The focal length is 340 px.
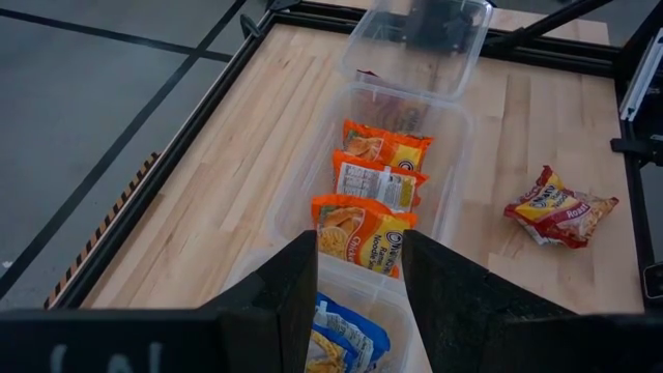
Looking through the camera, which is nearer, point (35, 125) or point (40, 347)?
point (40, 347)

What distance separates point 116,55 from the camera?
7.169 ft

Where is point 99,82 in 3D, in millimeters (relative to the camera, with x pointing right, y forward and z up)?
(-1447, 2054, 663)

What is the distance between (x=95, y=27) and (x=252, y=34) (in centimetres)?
235.2

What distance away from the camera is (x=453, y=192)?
14.62 inches

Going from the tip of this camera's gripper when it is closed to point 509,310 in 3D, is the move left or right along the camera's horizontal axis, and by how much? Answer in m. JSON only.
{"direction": "right", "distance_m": 0.021}

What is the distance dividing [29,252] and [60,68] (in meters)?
1.30

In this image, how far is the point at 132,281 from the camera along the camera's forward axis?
482mm

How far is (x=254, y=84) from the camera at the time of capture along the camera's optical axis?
689mm

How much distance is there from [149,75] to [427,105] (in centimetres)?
213.2

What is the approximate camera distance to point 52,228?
5.081ft

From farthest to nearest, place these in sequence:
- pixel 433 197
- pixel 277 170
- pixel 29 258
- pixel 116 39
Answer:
pixel 116 39 → pixel 29 258 → pixel 277 170 → pixel 433 197

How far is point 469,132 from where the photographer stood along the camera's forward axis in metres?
0.41

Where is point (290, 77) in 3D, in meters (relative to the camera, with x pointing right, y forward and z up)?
(-0.089, 0.695, 0.233)

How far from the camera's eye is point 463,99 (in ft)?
2.11

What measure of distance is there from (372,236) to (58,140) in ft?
7.05

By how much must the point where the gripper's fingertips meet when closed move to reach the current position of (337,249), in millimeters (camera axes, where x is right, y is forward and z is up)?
(-6, 283, -51)

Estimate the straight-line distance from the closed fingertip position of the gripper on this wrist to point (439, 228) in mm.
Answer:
268

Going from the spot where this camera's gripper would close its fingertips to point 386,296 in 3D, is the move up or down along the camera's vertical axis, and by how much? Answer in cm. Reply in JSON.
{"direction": "down", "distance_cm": 9.0}

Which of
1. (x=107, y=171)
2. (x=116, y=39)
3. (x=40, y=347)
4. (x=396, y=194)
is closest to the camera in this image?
(x=40, y=347)

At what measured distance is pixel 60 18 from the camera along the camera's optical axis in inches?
95.66

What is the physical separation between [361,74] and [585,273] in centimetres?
42.2

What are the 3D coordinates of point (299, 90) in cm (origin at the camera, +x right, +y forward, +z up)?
(-6.8, 67.4, 19.8)

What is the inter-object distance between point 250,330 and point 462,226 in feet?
1.66

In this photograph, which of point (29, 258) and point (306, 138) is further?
point (29, 258)

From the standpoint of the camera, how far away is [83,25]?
237.3cm

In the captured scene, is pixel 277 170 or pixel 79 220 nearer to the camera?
pixel 277 170
